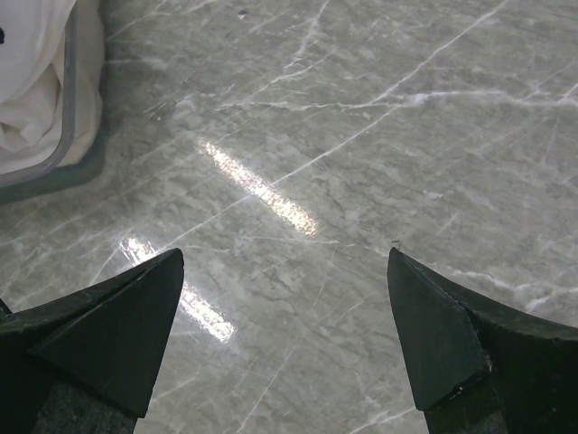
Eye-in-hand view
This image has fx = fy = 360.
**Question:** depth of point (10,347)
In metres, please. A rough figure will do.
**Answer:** About 0.06 m.

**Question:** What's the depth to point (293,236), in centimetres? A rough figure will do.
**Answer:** Maybe 34 cm.

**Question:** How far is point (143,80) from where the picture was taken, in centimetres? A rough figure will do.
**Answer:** Depth: 42 cm.

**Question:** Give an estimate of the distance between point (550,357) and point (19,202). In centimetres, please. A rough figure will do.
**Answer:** The distance is about 50 cm.

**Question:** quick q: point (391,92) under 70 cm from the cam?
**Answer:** yes

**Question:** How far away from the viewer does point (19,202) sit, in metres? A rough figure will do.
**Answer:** Roughly 0.40 m from the viewpoint.

